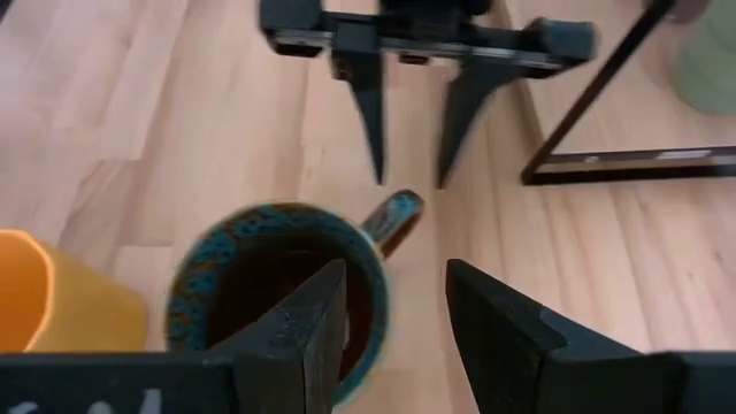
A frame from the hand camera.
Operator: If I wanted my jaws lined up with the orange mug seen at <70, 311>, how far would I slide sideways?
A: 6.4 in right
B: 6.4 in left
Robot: B: 6.4 in left
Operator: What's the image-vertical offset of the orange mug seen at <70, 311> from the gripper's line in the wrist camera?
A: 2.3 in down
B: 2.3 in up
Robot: A: 2.3 in down
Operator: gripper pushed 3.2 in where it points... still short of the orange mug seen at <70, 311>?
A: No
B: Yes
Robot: A: No
